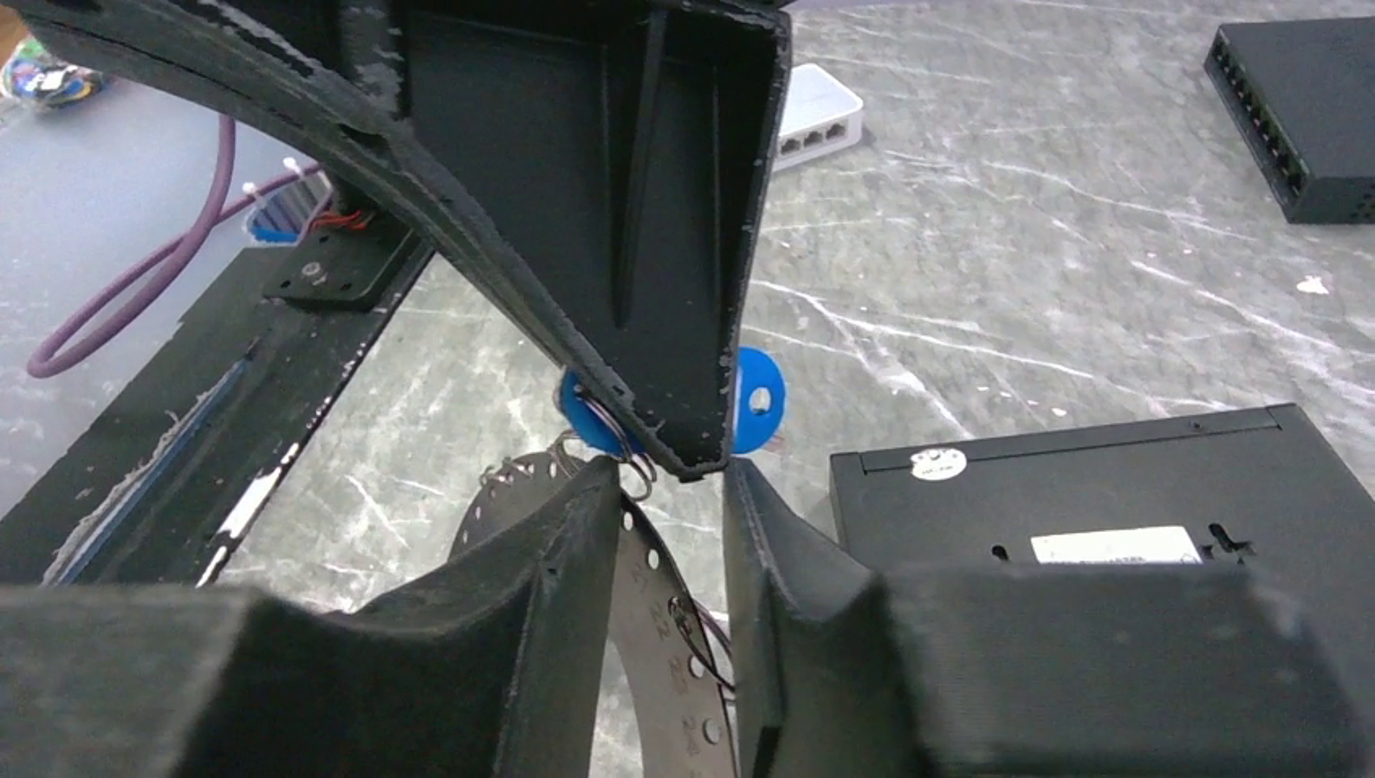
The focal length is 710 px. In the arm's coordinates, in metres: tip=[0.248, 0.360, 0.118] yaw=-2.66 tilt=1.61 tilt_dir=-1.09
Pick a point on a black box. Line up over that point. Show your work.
Black box: pixel (1103, 504)
Going straight down, the gripper lands at: (673, 473)
Offset right in the image ≈ 0.124 m
Offset up in the image ≈ 0.036 m (measured parallel to the ground, though from here the point appears below the landing spot)
Image right, in the arm's axes = (cos(yaw), sin(yaw)) = (cos(-2.66), sin(-2.66)) = (-0.886, -0.463)
Image up, in the arm's axes = (-sin(yaw), cos(yaw)) = (0.463, -0.886)
Move = offset right * image right + offset up * image up = 0.124 * (-0.886, -0.463) + 0.036 * (0.463, -0.886) = (-0.093, -0.089) m
Goal = tip + move = (0.248, 0.360) + (-0.093, -0.089) = (0.155, 0.271) m
Distance to move = sqrt((-0.093)^2 + (-0.089)^2) = 0.129 m
Lined up before the move (within 0.02 m)? 0.129 >= 0.02, so no
